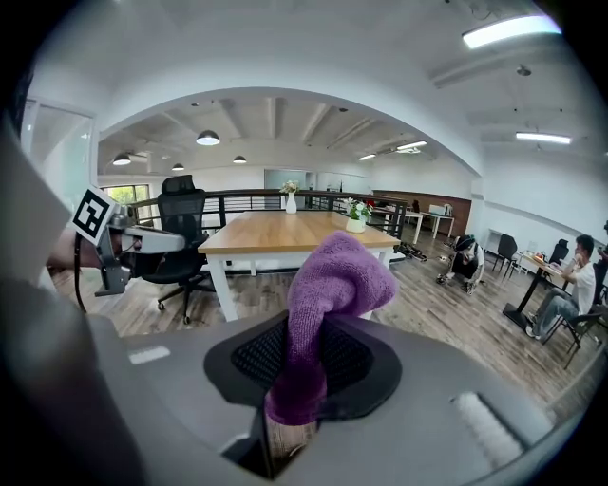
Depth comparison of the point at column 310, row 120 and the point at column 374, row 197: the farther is the point at column 310, row 120.
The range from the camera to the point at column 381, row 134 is 421.2 centimeters.
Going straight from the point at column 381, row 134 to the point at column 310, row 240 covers 602.9 centimeters.
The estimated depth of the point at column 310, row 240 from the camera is 66.3 centimeters.
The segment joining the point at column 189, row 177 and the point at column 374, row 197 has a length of 208.3 centimeters.
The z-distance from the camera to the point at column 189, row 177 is 103.6 centimeters.
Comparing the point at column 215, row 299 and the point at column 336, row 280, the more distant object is the point at column 215, row 299.
